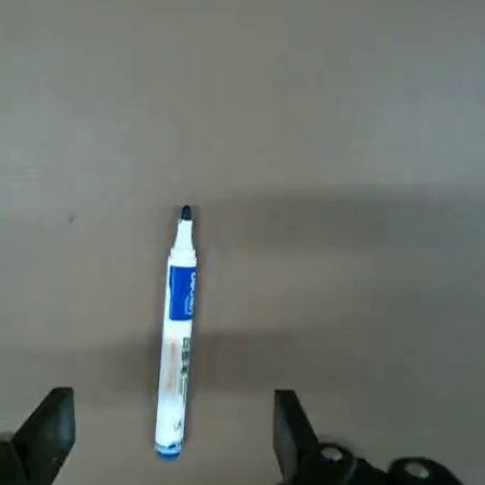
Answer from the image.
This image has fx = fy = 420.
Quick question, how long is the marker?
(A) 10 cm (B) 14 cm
B
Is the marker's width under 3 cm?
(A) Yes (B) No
A
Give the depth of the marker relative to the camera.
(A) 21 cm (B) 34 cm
A
